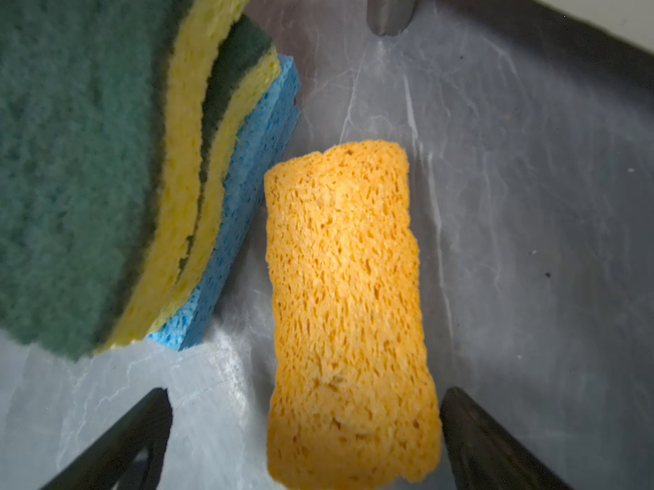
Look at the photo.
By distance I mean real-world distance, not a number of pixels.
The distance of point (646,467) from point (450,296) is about 0.084 m.
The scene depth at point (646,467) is 0.114 m.
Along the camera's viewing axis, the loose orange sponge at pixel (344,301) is 0.098 m out.
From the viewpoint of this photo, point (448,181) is 0.136 m away.
